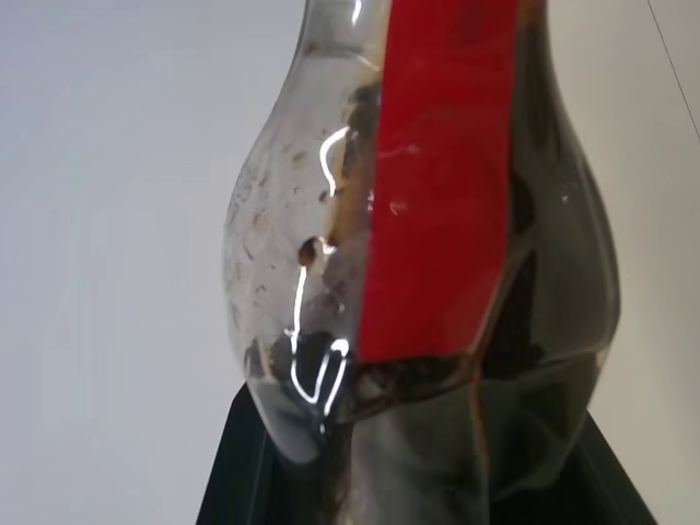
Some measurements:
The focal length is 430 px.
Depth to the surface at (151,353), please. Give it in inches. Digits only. 15.5
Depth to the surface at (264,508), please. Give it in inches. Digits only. 2.5
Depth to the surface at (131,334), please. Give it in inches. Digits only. 15.6
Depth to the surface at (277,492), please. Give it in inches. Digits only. 2.4
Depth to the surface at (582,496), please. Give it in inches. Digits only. 2.5
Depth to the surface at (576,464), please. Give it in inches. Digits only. 2.6
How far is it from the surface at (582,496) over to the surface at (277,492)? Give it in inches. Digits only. 1.7
